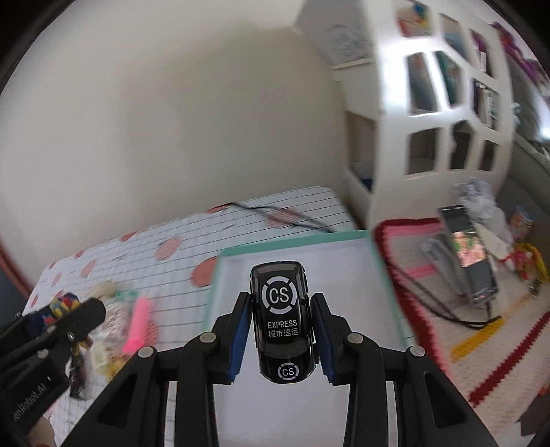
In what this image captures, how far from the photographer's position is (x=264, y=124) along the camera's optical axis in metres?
0.453

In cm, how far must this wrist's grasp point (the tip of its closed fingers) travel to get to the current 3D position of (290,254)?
19.8

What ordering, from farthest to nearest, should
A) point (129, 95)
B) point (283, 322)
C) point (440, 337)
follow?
point (129, 95) > point (440, 337) > point (283, 322)

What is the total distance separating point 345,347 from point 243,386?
0.181 metres

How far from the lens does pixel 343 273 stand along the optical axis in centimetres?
28.2

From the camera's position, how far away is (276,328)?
9.8 centimetres

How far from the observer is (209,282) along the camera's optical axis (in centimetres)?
32.2

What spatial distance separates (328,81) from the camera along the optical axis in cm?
38.2

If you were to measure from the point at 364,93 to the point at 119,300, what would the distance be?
1.817ft

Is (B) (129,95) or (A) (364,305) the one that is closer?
(A) (364,305)

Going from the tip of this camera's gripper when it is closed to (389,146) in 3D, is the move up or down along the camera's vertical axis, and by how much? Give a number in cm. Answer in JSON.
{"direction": "up", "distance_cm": 15.5}

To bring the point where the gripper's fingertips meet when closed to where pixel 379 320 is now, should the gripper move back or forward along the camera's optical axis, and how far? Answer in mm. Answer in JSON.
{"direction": "forward", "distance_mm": 94}

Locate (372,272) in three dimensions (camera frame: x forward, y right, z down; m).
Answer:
(0.272, 0.130, 0.043)

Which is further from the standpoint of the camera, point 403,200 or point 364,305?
point 403,200

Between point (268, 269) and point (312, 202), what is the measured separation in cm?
34.8

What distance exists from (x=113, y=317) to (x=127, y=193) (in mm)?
418

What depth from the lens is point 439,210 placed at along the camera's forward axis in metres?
0.248

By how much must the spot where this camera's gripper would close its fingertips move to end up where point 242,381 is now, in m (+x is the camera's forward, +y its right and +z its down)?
(0.069, -0.041, 0.121)

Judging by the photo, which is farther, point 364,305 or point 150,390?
point 364,305

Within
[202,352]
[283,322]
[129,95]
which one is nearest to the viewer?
[202,352]

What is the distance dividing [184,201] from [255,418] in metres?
0.553

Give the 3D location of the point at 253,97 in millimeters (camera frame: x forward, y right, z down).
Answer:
(404, -57, -333)

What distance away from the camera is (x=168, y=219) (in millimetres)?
587

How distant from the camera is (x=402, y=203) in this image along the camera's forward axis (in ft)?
0.927

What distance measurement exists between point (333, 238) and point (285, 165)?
0.298 meters

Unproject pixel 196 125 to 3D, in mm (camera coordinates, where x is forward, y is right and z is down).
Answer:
(431, -198, -283)

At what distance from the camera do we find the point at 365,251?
0.300 metres
